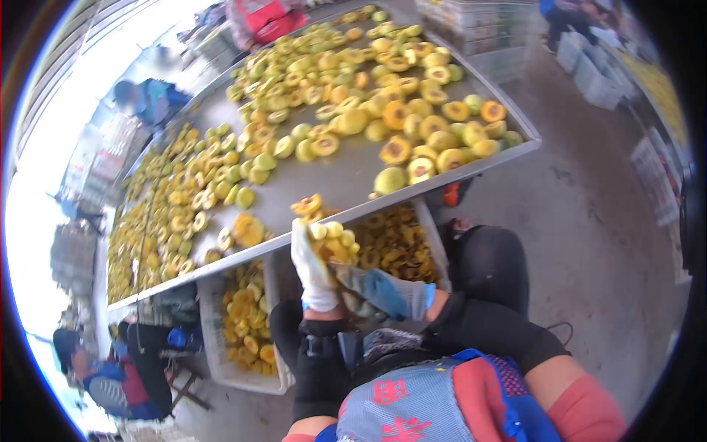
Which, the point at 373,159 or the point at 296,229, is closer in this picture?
the point at 296,229

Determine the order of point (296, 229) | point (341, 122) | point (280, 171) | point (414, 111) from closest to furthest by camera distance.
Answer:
point (296, 229)
point (414, 111)
point (341, 122)
point (280, 171)

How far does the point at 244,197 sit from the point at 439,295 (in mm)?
514

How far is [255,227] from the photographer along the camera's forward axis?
48.9cm

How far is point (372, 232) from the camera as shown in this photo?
2.155 feet

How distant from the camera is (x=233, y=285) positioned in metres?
0.79

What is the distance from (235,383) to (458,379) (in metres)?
0.78

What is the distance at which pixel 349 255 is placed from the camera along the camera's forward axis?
1.131 ft

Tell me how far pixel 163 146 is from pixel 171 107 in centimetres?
40.6

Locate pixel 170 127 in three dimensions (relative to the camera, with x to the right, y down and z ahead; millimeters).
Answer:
(-1110, -550, 967)

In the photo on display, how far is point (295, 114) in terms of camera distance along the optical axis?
646 mm

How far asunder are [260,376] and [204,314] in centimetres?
30.8

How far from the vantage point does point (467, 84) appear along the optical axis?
1.621 feet

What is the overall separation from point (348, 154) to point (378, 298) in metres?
0.35

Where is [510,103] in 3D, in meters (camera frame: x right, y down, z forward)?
(0.366, -0.264, 0.382)

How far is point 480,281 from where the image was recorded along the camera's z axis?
0.939 ft

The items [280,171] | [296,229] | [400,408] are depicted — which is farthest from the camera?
[280,171]

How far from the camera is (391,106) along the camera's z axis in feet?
1.53

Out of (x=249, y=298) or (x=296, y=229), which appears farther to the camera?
(x=249, y=298)

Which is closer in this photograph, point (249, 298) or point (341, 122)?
point (341, 122)

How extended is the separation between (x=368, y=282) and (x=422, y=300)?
0.262ft

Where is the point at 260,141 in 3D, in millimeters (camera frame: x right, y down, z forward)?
(-272, -223, 604)

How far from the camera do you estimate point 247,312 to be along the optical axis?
592 mm
